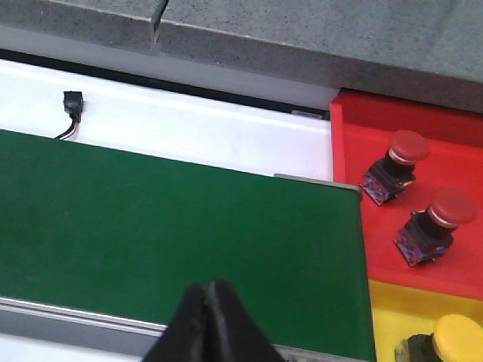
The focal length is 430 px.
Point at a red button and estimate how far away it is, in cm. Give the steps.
Position in the image: (408, 143)
Endpoints: (391, 145), (428, 145)
Size in pixels = 428 - 391 = 37 px
Actual size ≈ 3.4 cm
Depth = focal length * actual size / size in pixels = 430 * 3.4 / 37 = 39.5 cm
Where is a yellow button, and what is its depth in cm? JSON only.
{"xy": [458, 338], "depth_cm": 29.2}
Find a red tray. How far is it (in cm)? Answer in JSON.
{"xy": [366, 119], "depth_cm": 52.2}
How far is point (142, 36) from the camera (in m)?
0.478
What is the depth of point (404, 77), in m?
0.466
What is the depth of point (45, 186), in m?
0.345
